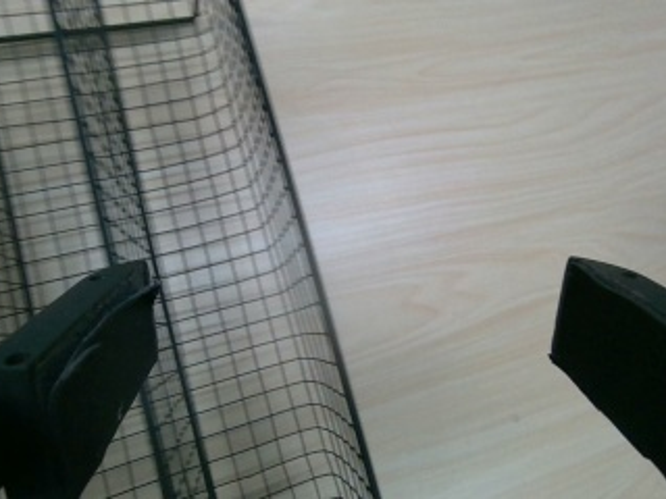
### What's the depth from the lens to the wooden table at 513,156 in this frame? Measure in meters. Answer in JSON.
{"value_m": 0.365}

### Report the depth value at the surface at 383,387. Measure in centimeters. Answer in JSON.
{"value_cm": 30.2}

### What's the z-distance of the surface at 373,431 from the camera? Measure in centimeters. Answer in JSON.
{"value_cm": 29.5}

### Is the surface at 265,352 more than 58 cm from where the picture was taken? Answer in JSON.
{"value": false}

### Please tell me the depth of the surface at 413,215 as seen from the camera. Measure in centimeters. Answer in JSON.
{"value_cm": 33.2}

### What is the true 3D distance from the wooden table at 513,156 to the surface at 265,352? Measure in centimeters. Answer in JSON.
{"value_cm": 24.6}

